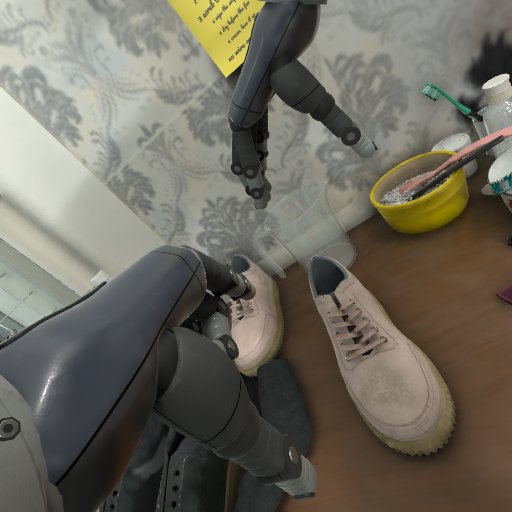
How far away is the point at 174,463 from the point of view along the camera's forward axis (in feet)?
1.122

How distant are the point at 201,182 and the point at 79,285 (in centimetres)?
34.3

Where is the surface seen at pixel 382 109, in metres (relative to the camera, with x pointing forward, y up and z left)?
(0.497, 0.248, -0.214)

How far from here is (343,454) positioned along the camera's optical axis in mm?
321

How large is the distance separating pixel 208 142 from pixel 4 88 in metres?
0.342

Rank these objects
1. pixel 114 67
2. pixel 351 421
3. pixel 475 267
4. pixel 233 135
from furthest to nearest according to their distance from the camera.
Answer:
pixel 114 67, pixel 475 267, pixel 351 421, pixel 233 135

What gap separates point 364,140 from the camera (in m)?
0.258

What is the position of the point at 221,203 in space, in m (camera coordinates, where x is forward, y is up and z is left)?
(0.590, 0.105, 0.069)

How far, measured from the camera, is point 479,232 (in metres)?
0.411

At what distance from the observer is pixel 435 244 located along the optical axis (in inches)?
17.52

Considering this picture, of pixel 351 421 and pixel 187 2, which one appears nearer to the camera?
pixel 351 421

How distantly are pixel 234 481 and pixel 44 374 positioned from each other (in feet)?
1.305

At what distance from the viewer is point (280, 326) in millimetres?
516

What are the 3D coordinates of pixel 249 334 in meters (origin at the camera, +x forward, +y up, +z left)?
(0.488, -0.130, 0.011)

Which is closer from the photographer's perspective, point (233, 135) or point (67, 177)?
point (233, 135)

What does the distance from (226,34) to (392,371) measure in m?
0.507

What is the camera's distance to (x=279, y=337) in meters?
0.500

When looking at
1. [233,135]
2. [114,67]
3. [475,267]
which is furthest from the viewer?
[114,67]

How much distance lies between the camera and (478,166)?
1.658 feet

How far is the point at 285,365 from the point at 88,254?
0.501 meters

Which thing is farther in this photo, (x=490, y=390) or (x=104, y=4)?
(x=104, y=4)

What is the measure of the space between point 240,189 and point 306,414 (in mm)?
399

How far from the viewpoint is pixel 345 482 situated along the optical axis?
301 millimetres
